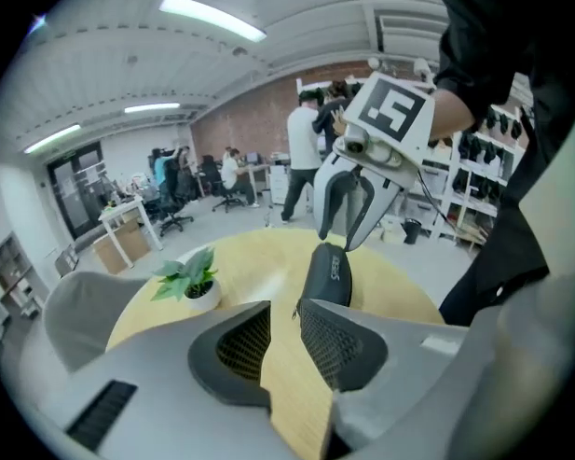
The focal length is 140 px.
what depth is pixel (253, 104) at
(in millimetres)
It's about 2566 millimetres away.

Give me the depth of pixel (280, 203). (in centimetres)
Depth: 285.5 centimetres.

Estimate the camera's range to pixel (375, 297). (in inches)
Roughly 8.2 inches from the viewpoint.

